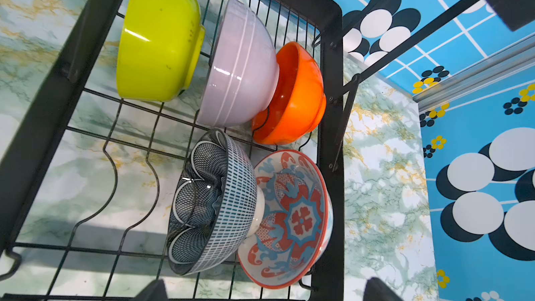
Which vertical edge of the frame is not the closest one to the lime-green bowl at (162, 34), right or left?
Right
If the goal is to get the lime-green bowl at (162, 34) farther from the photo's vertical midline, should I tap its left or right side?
Right
